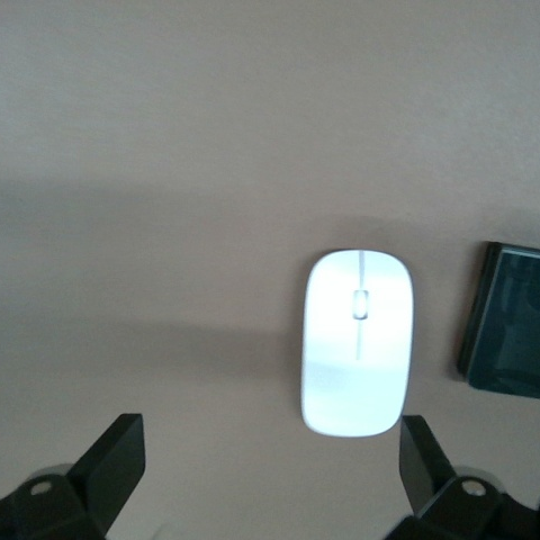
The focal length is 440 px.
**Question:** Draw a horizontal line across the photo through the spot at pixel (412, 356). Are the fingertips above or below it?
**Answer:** below

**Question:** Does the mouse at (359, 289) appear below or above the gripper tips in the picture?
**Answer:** above

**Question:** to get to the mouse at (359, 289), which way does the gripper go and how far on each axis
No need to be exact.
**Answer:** 4 centimeters to the right, then 5 centimeters up, then 7 centimeters forward

